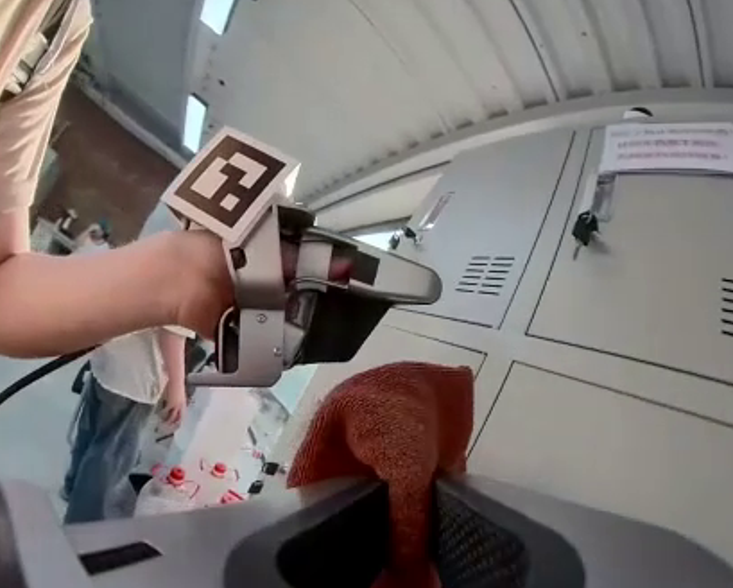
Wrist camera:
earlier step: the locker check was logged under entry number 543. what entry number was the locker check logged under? the locker check was logged under entry number 543.
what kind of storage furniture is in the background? grey metal lockers
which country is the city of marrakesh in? morocco
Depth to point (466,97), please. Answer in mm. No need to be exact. 1421
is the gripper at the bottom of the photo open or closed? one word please closed
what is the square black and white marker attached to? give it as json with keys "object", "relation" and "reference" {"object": "black and white square marker", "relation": "on", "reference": "grey device on the person's hand"}
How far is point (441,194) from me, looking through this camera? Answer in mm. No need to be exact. 533
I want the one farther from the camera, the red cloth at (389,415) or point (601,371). point (601,371)
